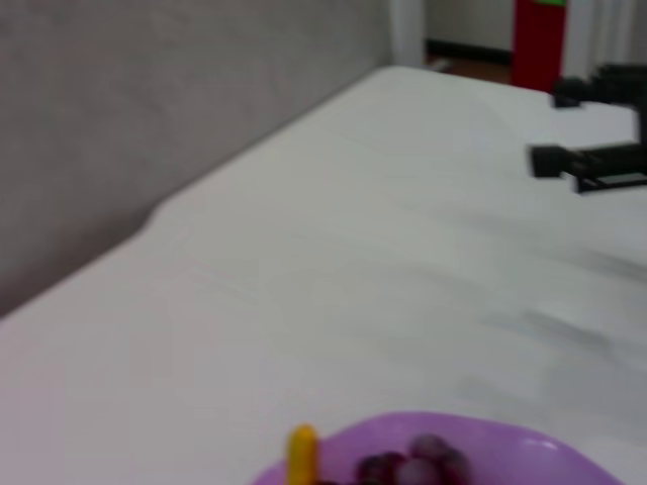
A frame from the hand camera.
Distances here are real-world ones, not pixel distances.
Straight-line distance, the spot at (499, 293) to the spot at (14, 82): 41.4cm.
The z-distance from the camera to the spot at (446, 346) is 42.4cm.
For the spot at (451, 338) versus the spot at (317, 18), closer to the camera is the spot at (451, 338).
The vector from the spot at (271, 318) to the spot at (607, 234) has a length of 27.5cm.
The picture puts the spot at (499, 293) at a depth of 45.9cm.
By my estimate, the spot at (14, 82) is 49.8cm from the camera.
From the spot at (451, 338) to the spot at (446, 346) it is 0.8cm.
